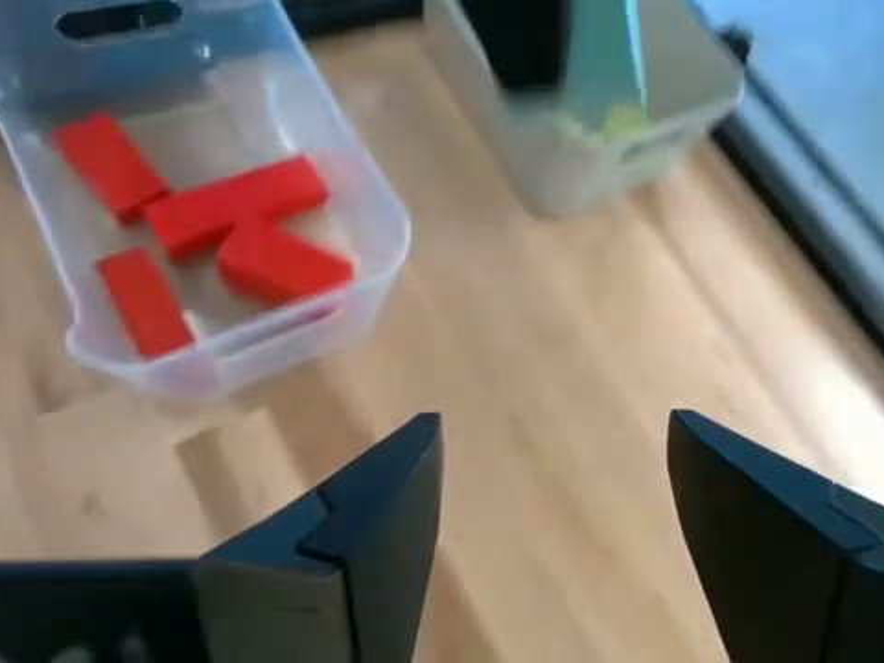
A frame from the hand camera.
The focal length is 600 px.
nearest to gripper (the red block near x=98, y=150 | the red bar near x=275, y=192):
the red bar
